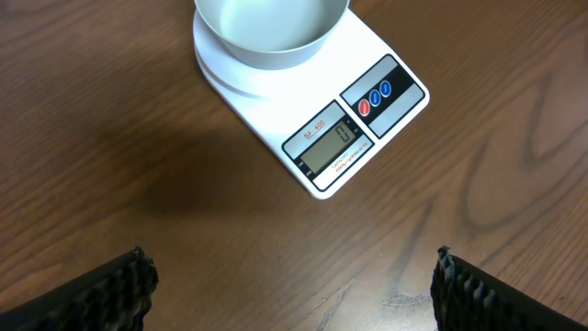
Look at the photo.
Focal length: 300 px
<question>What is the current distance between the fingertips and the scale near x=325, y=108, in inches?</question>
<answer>7.7 inches, roughly.</answer>
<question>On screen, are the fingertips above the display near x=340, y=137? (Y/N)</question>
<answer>N.</answer>
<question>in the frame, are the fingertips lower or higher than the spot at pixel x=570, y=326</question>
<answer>The fingertips are higher in the frame.</answer>
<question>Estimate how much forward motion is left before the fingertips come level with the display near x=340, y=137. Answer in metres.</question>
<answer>Still 0.182 metres.</answer>
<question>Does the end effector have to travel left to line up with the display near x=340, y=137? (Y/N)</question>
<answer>N</answer>
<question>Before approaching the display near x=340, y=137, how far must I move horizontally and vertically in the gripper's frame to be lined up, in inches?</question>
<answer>It's 1.6 inches to the right and 0.9 inches down in the gripper's frame.</answer>
